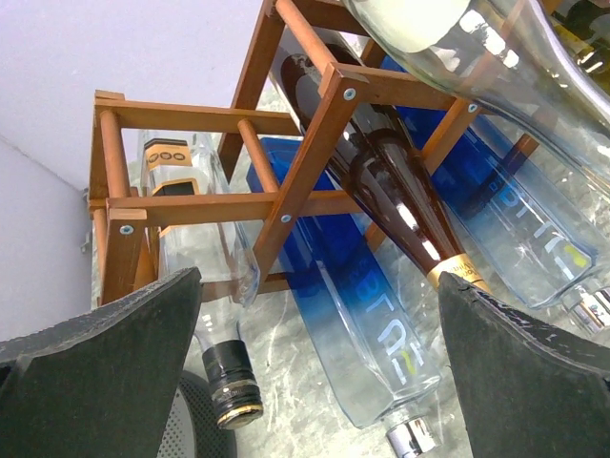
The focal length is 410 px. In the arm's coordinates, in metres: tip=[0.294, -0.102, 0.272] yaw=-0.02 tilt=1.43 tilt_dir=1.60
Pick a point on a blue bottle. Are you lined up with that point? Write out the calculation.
Blue bottle: at (382, 372)
Going straight down, the gripper lands at: (402, 374)
Gap right in the picture ≈ -0.012 m
Gap up in the picture ≈ 0.000 m
Picture right, in the arm's axes = (cos(yaw), sin(yaw)) = (cos(-0.02), sin(-0.02)) = (1.000, -0.020)
Picture up, in the arm's axes = (-sin(yaw), cos(yaw)) = (0.020, 1.000)
Move = gap right × picture right + gap up × picture up = -0.012 × (1.000, -0.020) + 0.000 × (0.020, 1.000) = (-0.012, 0.000) m
Goal = tip + move = (0.294, -0.102) + (-0.012, 0.000) = (0.282, -0.102) m
Distance to move = √((-0.012)² + 0.000²) = 0.012 m
Lined up (within 0.02 m)? 0.012 < 0.02, so yes
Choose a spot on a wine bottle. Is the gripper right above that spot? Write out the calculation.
Wine bottle: at (376, 167)
Going straight down, the gripper lands at: (402, 374)
Gap right in the picture ≈ 0.004 m
Gap up in the picture ≈ 0.125 m
Picture right, in the arm's axes = (cos(yaw), sin(yaw)) = (cos(-0.02), sin(-0.02)) = (1.000, -0.020)
Picture up, in the arm's axes = (-sin(yaw), cos(yaw)) = (0.020, 1.000)
Move = gap right × picture right + gap up × picture up = 0.004 × (1.000, -0.020) + 0.125 × (0.020, 1.000) = (0.007, 0.125) m
Goal = tip + move = (0.294, -0.102) + (0.007, 0.125) = (0.301, 0.023) m
Distance to move = √(0.007² + 0.125²) = 0.125 m
Lined up (within 0.02 m)? 0.125 ≥ 0.02, so no
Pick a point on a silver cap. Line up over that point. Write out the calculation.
Silver cap: at (601, 309)
Going straight down, the gripper lands at: (402, 374)
Gap right in the picture ≈ 0.134 m
Gap up in the picture ≈ 0.033 m
Picture right, in the arm's axes = (cos(yaw), sin(yaw)) = (cos(-0.02), sin(-0.02)) = (1.000, -0.020)
Picture up, in the arm's axes = (-sin(yaw), cos(yaw)) = (0.020, 1.000)
Move = gap right × picture right + gap up × picture up = 0.134 × (1.000, -0.020) + 0.033 × (0.020, 1.000) = (0.135, 0.030) m
Goal = tip + move = (0.294, -0.102) + (0.135, 0.030) = (0.429, -0.072) m
Distance to move = √(0.135² + 0.030²) = 0.138 m
Lined up to begin with (within 0.02 m)? 0.138 ≥ 0.02, so no
